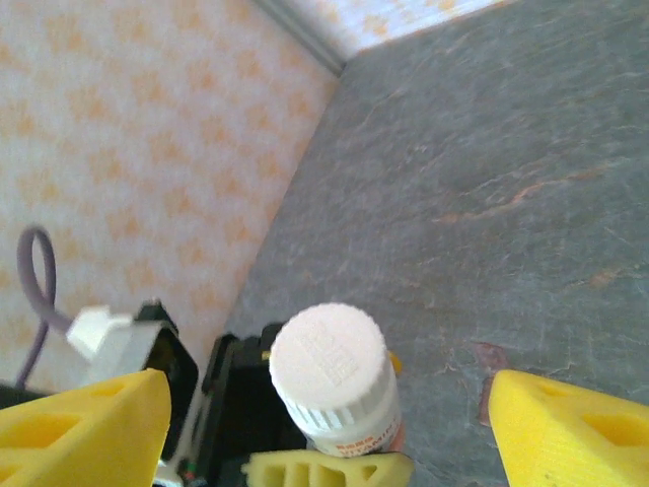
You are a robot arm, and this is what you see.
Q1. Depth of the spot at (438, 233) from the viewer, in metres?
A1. 0.450 metres.

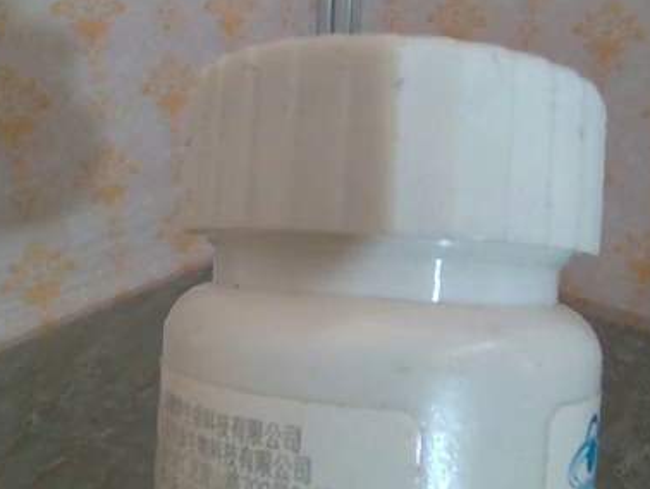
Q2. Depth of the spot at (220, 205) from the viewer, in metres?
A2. 0.059 metres.

